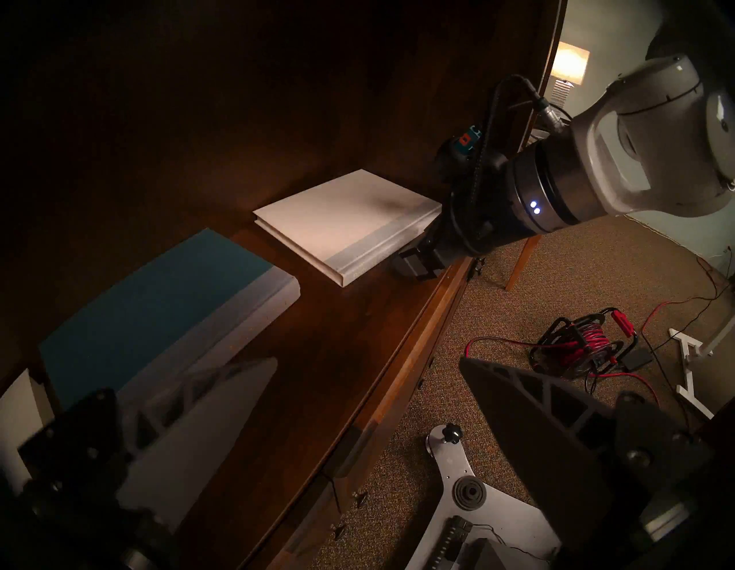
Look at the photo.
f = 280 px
(1) The blue book near 159,302 — depth, in cm?
Solution: 25.7 cm
(2) Checking: how far is the point at 494,444 from my camera right now, in cm?
Solution: 91.4 cm
(3) Compare the depth of the point at 558,259 and the point at 332,86. Which is farther?
Solution: The point at 558,259
